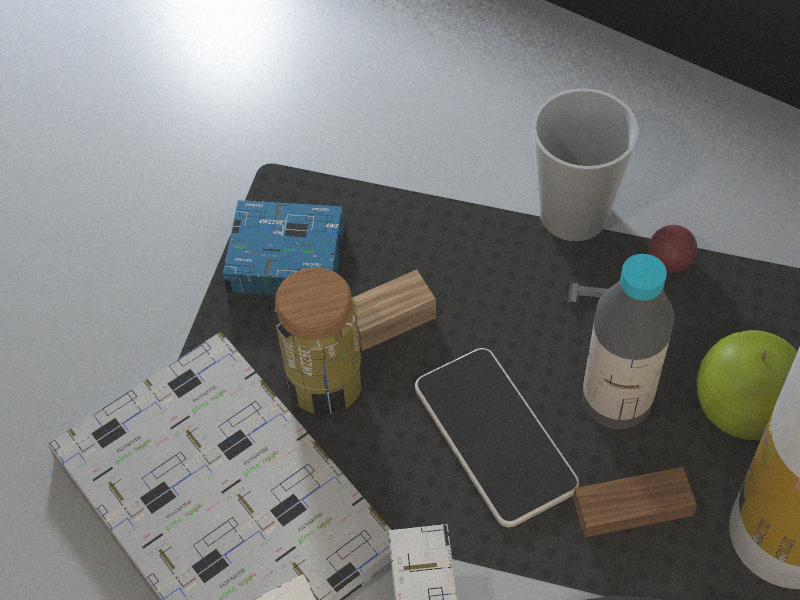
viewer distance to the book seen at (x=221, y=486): 101.9 centimeters
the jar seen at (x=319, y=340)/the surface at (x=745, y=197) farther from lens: the surface at (x=745, y=197)
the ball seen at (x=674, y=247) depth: 111.1 centimeters
